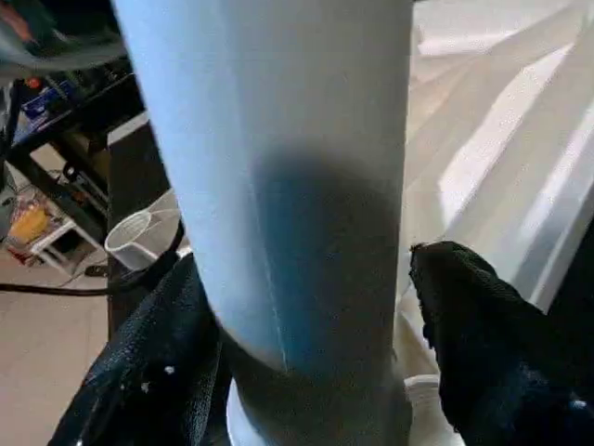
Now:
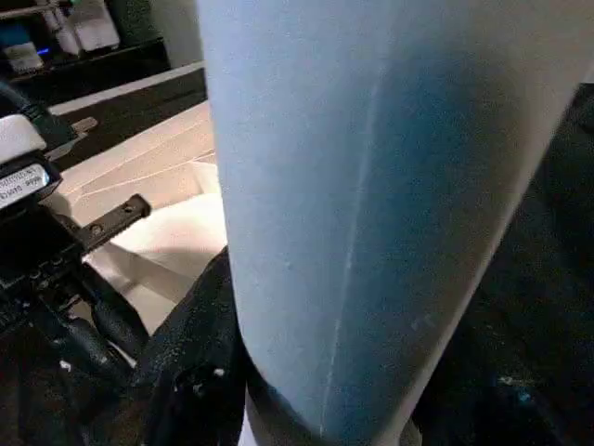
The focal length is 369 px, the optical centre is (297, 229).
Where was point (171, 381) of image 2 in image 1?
on the gripper
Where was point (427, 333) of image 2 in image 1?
on the gripper
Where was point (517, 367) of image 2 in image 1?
on the gripper
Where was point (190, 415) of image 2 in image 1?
on the gripper
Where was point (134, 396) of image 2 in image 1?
on the gripper
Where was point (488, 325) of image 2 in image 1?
on the gripper
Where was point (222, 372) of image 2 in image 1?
on the gripper
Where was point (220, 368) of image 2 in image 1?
on the gripper
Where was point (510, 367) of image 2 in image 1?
on the gripper
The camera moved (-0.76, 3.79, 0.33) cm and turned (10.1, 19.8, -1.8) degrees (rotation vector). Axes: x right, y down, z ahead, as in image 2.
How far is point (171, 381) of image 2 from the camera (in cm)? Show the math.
Match in image 1: it moves with the camera, so can't triangulate
Estimated depth ≈ 6.2 cm
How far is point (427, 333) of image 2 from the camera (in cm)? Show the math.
Match in image 1: it moves with the camera, so can't triangulate
Estimated depth ≈ 6.0 cm
